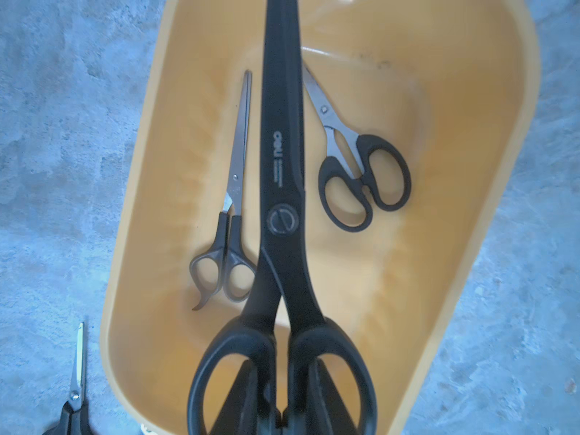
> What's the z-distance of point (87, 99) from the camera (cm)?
The z-distance from the camera to point (87, 99) is 19.1 cm.
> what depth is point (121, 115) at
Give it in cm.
The camera is separated from point (121, 115) by 19.1 cm.
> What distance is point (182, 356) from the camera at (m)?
Point (182, 356) lies at roughly 0.174 m from the camera.
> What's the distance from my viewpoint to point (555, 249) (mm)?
The distance from the camera to point (555, 249) is 174 mm.
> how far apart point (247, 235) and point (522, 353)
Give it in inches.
The 3D distance between point (247, 235) and point (522, 353) comes to 8.6 in.
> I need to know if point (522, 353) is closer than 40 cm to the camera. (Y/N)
Y
